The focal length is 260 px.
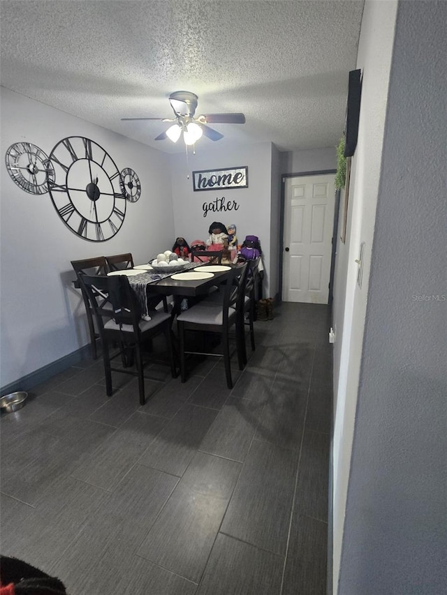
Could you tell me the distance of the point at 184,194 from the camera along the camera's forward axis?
162 inches

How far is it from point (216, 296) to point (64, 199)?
67.3 inches

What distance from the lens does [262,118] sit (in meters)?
2.69

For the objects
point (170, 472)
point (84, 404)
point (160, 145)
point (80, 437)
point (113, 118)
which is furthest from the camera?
point (160, 145)

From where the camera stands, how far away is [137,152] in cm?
340

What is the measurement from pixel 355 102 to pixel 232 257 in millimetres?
2728

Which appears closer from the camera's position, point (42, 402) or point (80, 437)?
point (80, 437)

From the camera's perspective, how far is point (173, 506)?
4.14ft

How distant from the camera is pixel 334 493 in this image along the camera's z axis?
1.12 metres

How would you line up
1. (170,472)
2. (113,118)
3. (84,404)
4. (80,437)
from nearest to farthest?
1. (170,472)
2. (80,437)
3. (84,404)
4. (113,118)

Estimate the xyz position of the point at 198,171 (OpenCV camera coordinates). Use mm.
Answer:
(-375, -1913, 3951)

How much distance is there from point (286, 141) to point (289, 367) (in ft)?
9.42

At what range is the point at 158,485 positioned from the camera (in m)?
1.36

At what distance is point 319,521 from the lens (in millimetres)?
1177

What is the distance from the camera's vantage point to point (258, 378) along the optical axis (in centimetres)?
226

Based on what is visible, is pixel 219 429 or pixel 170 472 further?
pixel 219 429

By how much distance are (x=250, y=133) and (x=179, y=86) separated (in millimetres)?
1346

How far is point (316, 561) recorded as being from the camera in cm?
104

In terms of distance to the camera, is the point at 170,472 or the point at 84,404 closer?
the point at 170,472

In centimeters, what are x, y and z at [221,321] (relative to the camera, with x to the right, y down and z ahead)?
(-1, 19, 207)

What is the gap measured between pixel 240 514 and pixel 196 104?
281cm

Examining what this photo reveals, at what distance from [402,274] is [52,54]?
2314 millimetres

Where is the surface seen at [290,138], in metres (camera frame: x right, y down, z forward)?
(0.84, -2.01, 3.29)
